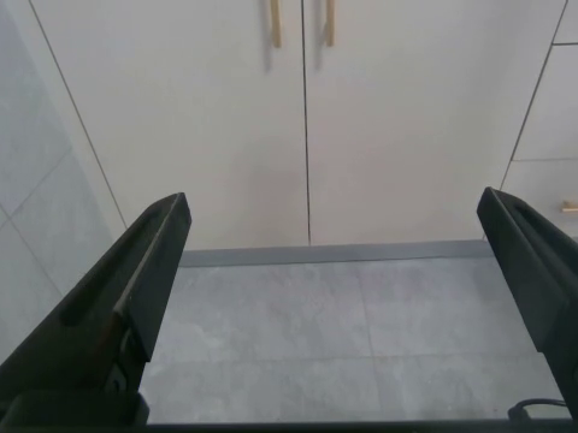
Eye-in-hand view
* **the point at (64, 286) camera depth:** 67cm
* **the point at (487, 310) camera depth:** 82cm
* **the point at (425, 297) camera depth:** 86cm
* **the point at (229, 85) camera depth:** 63cm
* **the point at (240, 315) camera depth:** 86cm
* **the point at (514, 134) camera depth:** 67cm
